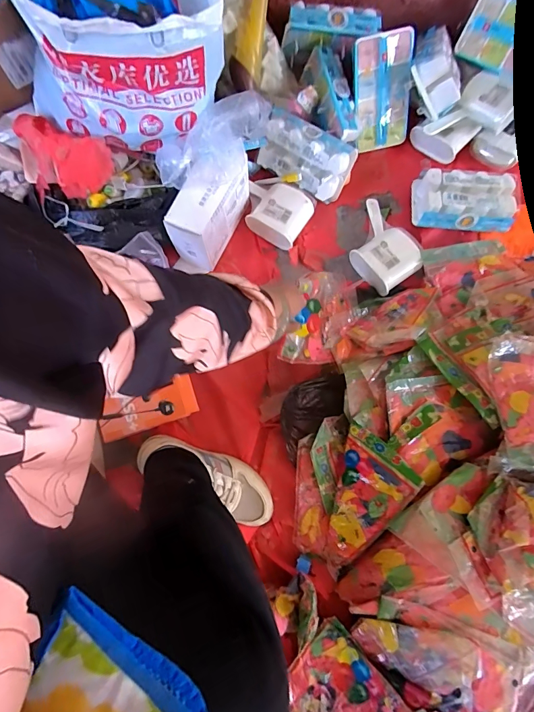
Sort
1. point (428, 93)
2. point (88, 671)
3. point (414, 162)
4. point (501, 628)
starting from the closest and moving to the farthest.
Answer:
point (88, 671)
point (501, 628)
point (428, 93)
point (414, 162)

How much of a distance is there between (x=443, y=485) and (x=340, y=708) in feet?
1.182

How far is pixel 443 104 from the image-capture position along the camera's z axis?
71.1cm

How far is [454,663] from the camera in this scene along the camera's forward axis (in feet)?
1.699

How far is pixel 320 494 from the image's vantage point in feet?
2.156

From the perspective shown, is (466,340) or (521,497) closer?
(521,497)

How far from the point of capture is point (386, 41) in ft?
2.182

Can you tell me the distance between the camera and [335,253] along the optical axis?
762 millimetres

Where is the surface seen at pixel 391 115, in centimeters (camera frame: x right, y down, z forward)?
(24.5, -47.3, 74.5)

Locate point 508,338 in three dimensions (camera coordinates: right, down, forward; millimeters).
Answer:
(379, -28, 596)

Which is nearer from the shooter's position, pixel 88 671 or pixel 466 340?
pixel 88 671

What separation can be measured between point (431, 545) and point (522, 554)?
125 mm

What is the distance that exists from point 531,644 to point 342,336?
52.0 cm

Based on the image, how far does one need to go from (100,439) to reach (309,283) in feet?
1.472

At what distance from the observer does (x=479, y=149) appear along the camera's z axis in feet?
2.592

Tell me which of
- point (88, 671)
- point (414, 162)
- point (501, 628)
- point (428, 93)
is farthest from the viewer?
point (414, 162)

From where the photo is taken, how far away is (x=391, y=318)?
680 mm

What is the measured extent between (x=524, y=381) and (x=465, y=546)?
274 millimetres

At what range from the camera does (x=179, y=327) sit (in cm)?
33.5

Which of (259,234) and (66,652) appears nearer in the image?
(66,652)

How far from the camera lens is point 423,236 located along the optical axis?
0.752 m

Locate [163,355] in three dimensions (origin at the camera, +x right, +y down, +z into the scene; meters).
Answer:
(-0.090, 0.000, 0.331)

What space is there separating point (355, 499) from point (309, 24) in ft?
2.755
